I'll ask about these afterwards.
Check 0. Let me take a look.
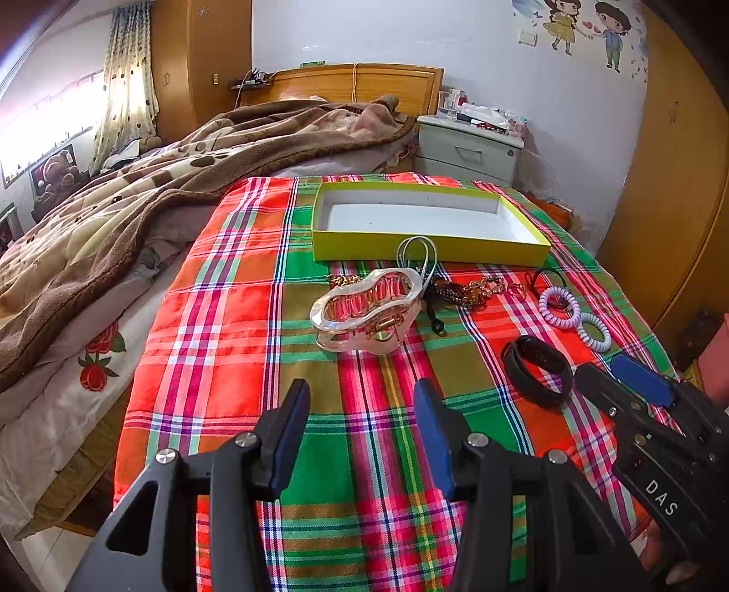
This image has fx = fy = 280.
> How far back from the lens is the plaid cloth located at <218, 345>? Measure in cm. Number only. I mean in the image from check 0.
20
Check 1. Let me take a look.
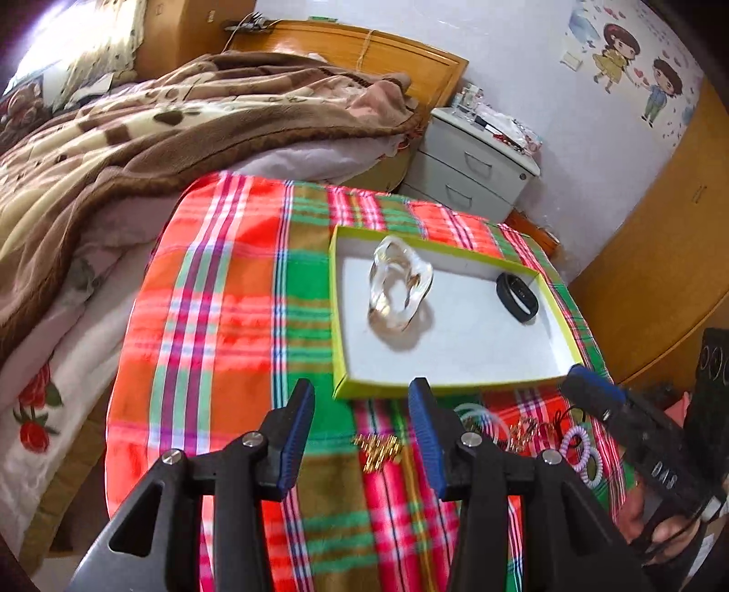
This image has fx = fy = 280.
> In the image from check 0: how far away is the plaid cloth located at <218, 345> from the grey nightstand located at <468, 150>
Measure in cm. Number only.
102
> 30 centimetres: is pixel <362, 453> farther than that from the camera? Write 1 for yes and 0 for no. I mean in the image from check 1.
0
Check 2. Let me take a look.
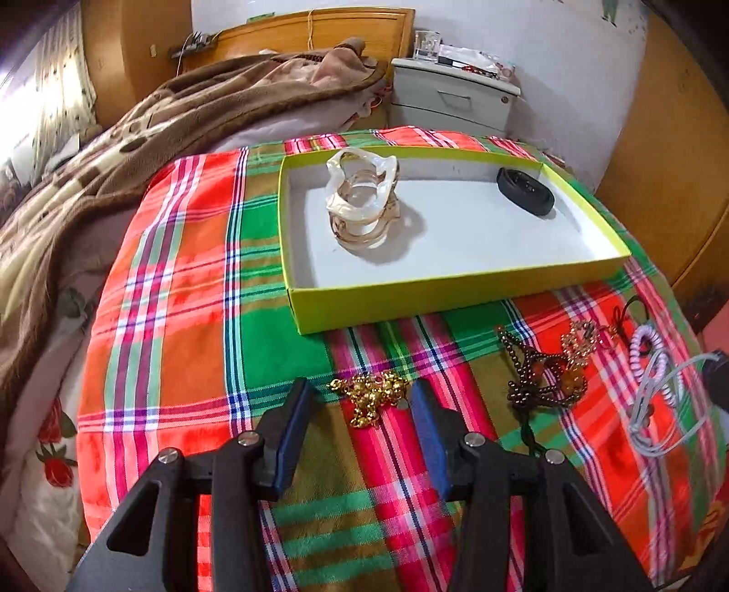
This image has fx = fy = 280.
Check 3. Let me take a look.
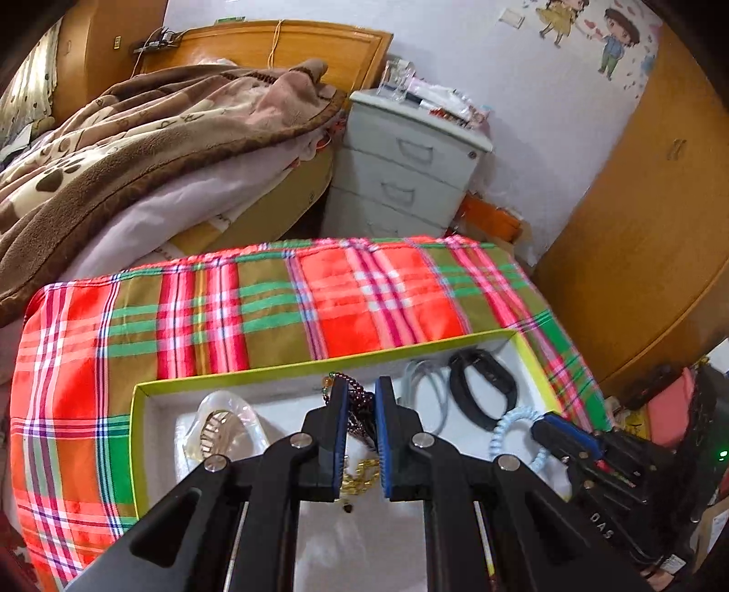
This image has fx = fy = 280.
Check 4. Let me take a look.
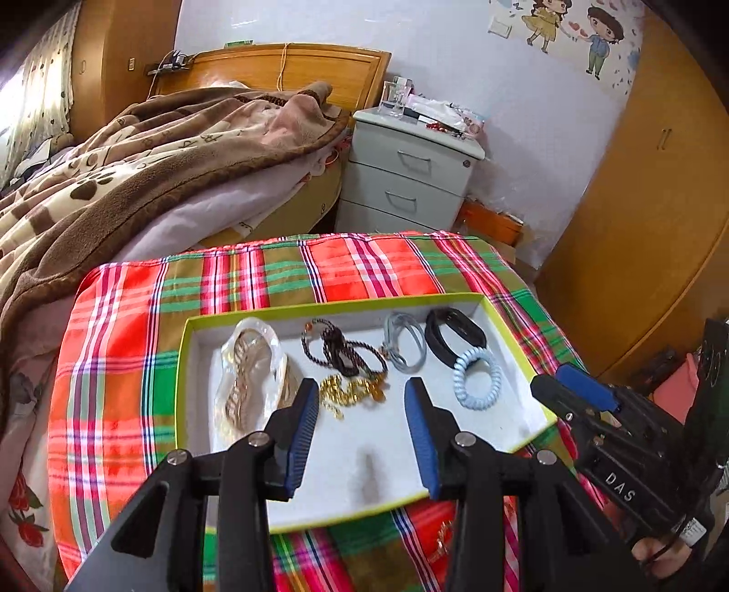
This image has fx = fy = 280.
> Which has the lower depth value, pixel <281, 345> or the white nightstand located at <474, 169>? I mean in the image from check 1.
pixel <281, 345>
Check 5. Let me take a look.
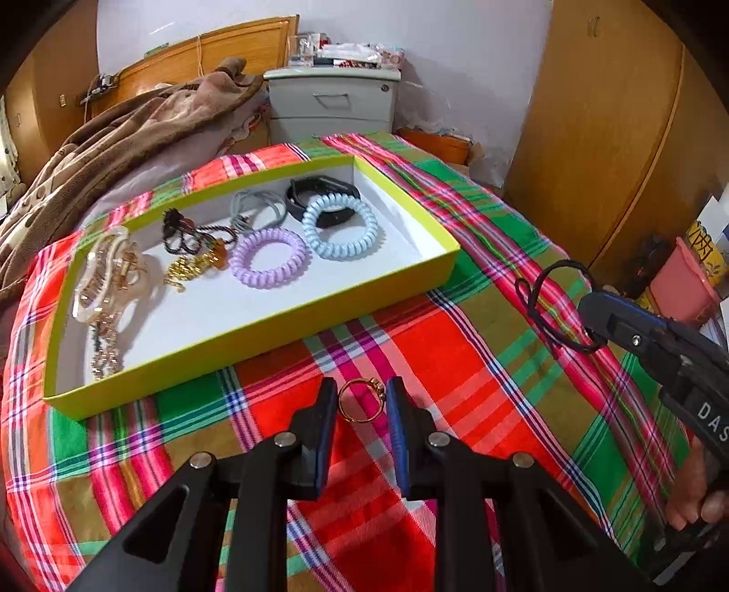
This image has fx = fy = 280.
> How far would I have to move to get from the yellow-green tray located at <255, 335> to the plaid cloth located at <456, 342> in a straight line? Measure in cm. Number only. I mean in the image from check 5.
11
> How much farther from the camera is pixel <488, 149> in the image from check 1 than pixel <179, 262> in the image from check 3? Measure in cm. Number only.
51
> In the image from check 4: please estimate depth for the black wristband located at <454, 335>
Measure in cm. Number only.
27
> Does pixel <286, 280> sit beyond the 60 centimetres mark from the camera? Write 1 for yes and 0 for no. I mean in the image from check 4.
0
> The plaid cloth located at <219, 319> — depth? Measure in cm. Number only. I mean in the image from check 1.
19
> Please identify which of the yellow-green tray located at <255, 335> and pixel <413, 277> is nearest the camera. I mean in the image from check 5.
yellow-green tray located at <255, 335>
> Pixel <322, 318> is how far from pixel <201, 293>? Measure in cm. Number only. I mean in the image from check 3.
10
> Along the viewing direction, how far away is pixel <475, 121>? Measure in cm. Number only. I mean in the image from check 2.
67
